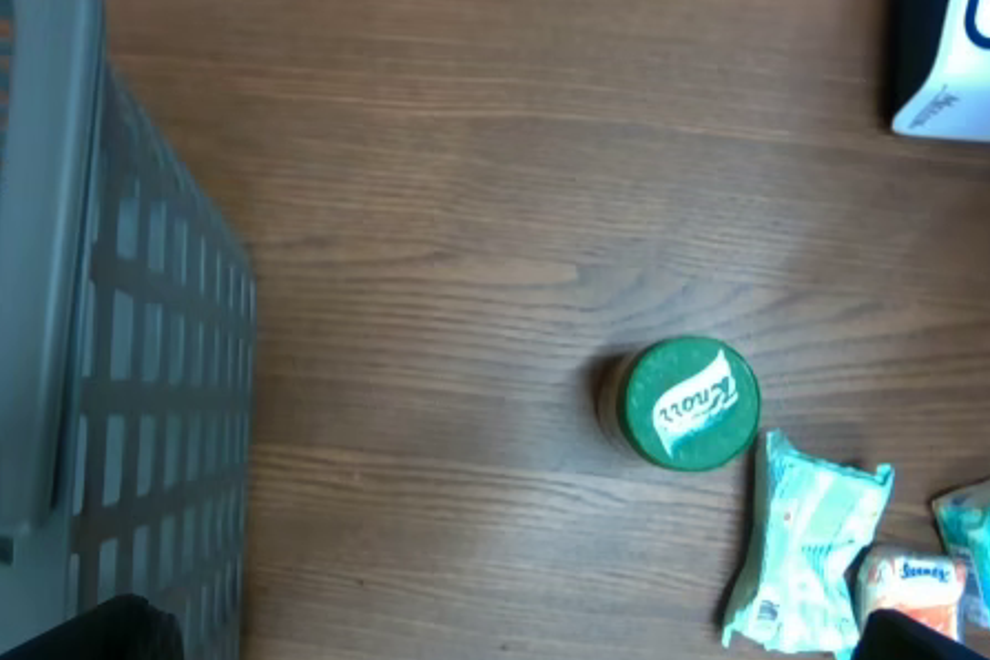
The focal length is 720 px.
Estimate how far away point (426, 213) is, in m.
0.426
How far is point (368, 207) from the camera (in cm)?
42.5
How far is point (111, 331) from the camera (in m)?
0.197
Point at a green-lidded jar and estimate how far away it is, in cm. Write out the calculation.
Location: (678, 395)
Edges: (679, 337), (679, 470)
Size in pixels = 470 - 337 = 133 px
True size ≈ 6.2 cm
Depth = focal length · true size / size in pixels = 720 · 6.2 / 133 = 33.6 cm
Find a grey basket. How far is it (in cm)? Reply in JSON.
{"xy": [25, 282], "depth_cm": 14.9}
